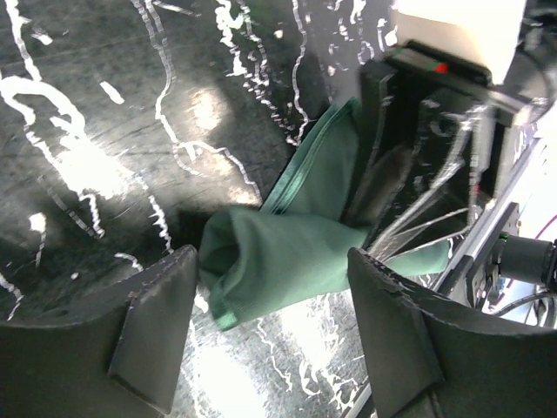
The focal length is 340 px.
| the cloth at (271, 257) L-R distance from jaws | 0.2 centimeters to the left |
